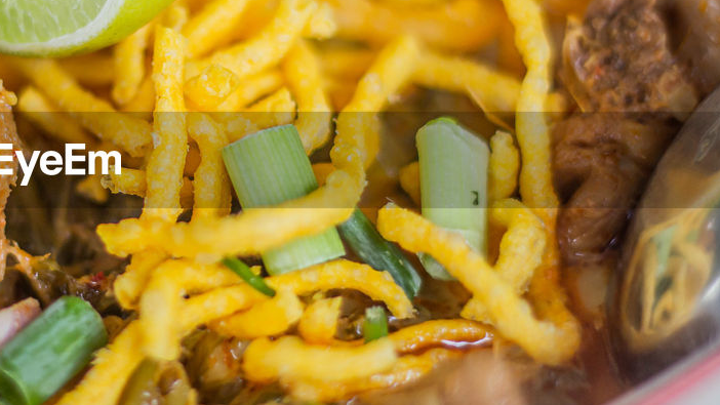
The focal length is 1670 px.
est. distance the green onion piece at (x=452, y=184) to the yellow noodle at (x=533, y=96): 2 cm.
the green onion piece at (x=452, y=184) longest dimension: 2 cm.
